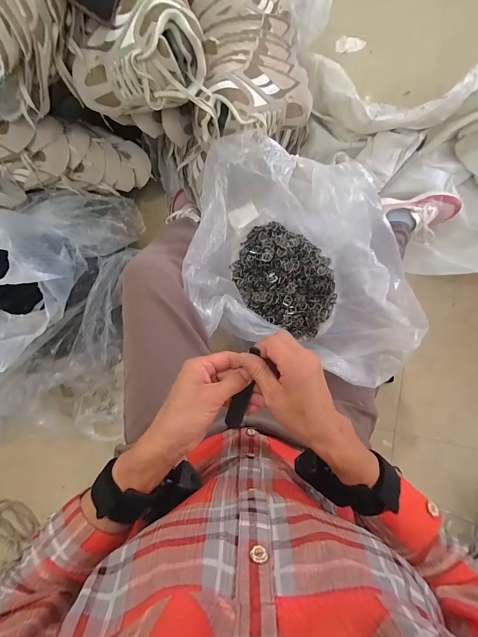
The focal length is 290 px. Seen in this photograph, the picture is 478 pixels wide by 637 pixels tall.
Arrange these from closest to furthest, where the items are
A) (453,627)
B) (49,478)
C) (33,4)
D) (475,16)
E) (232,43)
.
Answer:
(453,627)
(33,4)
(232,43)
(49,478)
(475,16)

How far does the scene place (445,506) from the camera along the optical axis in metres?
0.78

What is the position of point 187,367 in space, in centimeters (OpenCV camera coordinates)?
(-5.1, 4.9, 29.1)

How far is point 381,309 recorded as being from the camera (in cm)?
51.0

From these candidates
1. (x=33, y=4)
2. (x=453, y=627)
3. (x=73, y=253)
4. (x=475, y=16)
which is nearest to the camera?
(x=453, y=627)

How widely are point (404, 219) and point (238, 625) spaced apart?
0.84m

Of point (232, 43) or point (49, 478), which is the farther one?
point (49, 478)

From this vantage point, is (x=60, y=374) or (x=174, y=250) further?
(x=60, y=374)

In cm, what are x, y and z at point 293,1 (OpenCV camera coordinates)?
(13.9, -81.1, 75.4)

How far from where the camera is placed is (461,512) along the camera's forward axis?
2.573 feet

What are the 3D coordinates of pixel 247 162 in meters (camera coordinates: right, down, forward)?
(0.016, -0.292, 0.552)

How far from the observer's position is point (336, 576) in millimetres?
186

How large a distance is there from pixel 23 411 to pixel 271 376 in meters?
0.71

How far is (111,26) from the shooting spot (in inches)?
18.89

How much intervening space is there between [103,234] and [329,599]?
2.475ft

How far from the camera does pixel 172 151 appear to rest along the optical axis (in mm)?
776

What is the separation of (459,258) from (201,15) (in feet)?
2.74

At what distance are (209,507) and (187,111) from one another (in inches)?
27.62

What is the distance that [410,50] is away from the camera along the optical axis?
1.26 meters

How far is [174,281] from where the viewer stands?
459 mm

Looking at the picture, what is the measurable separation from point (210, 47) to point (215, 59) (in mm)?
75

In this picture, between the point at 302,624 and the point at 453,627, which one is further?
the point at 453,627

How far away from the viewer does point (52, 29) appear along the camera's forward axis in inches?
18.83
